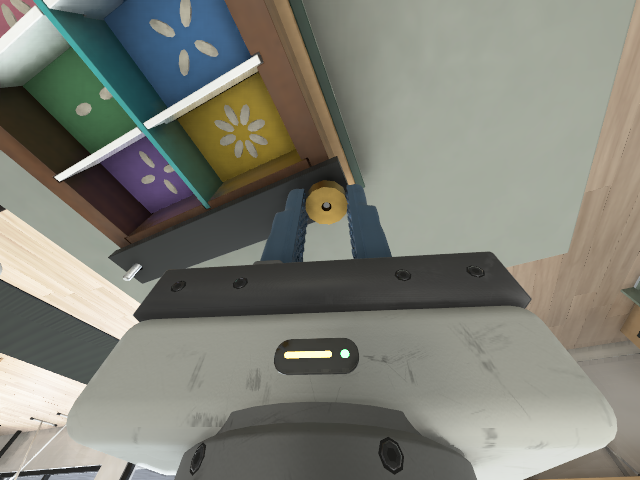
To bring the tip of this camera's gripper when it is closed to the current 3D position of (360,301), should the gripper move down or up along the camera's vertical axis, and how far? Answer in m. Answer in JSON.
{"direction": "down", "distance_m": 0.044}

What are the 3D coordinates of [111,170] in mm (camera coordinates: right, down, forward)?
(-183, -61, 207)

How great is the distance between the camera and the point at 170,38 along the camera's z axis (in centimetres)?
15.2

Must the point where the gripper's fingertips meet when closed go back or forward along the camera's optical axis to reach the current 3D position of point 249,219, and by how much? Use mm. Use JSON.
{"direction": "forward", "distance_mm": 21}

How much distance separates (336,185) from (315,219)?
26 millimetres

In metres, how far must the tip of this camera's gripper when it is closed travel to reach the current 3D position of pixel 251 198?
0.055

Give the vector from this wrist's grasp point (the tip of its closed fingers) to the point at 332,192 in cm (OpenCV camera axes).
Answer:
(0.3, -0.2, -1.5)

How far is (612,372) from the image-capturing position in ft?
5.892

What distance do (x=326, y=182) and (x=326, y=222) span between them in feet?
0.088

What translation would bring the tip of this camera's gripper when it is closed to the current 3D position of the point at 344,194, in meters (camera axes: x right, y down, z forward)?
(0.011, -0.001, -0.012)

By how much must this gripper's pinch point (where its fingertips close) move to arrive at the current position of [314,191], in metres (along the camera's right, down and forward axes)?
(-0.008, -0.003, -0.015)

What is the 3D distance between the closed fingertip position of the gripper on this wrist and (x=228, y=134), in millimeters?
99

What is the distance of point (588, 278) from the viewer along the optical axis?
1468 mm

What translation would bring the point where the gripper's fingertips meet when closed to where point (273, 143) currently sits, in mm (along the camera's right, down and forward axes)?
(-42, -50, 29)

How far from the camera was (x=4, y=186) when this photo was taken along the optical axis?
25.5 cm

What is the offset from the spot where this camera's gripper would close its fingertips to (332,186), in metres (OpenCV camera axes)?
(0.003, -0.006, -0.015)

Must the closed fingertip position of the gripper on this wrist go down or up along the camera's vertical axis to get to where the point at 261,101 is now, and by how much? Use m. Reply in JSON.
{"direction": "up", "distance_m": 0.074}

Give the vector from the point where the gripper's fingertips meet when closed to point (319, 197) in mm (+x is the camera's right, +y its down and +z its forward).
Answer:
(-5, 1, -13)

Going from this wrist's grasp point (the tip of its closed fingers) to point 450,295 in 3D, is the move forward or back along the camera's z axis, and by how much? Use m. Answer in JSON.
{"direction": "back", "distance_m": 0.098}

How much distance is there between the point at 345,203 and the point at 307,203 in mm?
24
